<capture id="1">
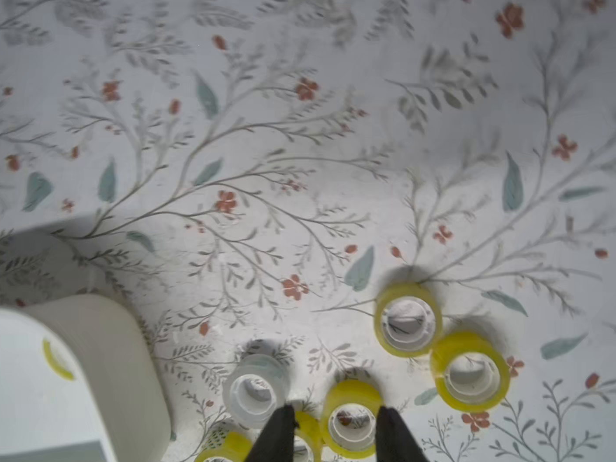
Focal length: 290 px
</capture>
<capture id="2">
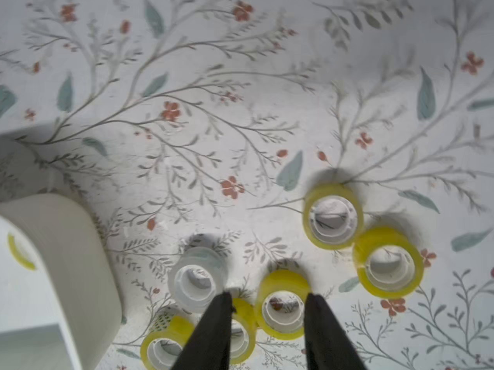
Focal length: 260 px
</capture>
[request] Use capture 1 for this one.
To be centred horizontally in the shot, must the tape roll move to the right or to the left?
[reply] left
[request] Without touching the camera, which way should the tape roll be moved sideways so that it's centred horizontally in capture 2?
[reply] left
